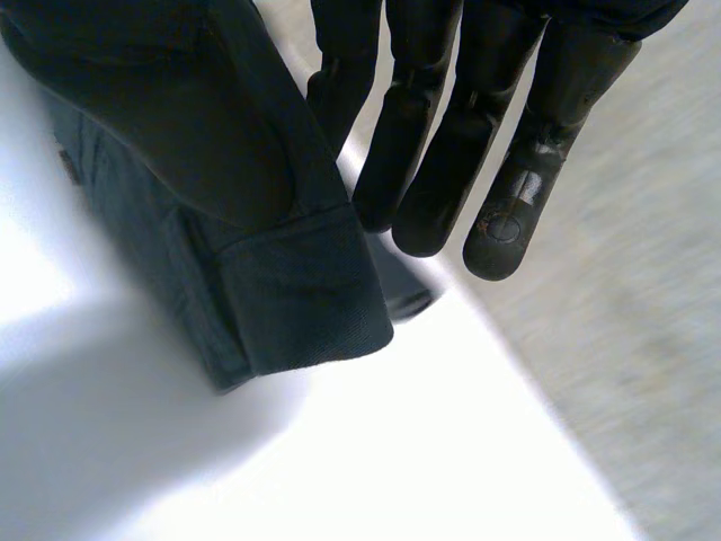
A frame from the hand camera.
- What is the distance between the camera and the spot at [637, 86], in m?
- About 0.506 meters.
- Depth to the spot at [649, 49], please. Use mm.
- About 498 millimeters.
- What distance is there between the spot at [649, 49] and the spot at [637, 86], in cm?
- About 4.1 centimeters.
